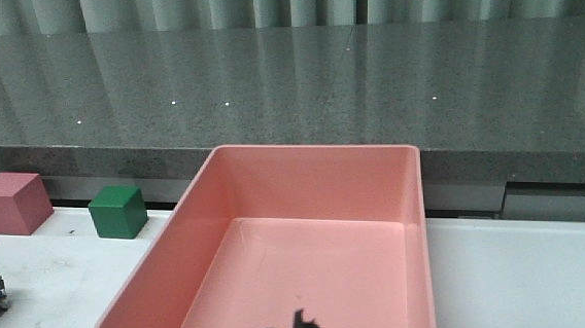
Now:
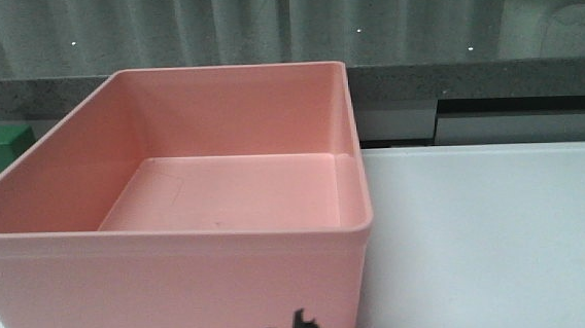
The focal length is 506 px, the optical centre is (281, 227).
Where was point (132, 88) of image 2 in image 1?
[228, 162]
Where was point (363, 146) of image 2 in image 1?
[430, 216]
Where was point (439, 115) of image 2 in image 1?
[507, 191]
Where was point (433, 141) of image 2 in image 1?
[500, 214]
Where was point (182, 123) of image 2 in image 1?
[268, 191]
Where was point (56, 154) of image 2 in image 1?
[170, 241]
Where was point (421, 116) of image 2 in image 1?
[490, 192]
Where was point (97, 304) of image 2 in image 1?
out of view
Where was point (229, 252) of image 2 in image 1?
out of view
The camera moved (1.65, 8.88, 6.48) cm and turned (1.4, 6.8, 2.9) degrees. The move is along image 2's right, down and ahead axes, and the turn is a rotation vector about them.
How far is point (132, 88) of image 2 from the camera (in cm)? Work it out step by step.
Same point in image 1: (228, 162)
Lens distortion: small
With the camera's turn undone = (228, 162) rotated by (-1.4, -6.8, -2.9) degrees = (163, 178)
Shift in y = 178 − 88 = 90 px
Pixels from centre = 178 − 227 = -49 px
Depth = (focal length × move down − pixels from centre × move ahead) ÷ shift = (506 × 8.88 − (-49) × 6.48) ÷ 90 = (4493.28 − (-317.52)) ÷ 90 = 4810.8 ÷ 90 = 53.5 cm
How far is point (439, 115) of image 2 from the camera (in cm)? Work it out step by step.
Same point in image 1: (507, 191)
Lens distortion: small
With the camera's turn undone = (507, 191) rotated by (-1.4, -6.8, -2.9) degrees = (436, 195)
Shift in y = 195 − 115 = 80 px
Pixels from centre = 195 − 227 = -32 px
Depth = (focal length × move down − pixels from centre × move ahead) ÷ shift = (506 × 8.88 − (-32) × 6.48) ÷ 80 = (4493.28 − (-207.36)) ÷ 80 = 4700.64 ÷ 80 = 58.8 cm
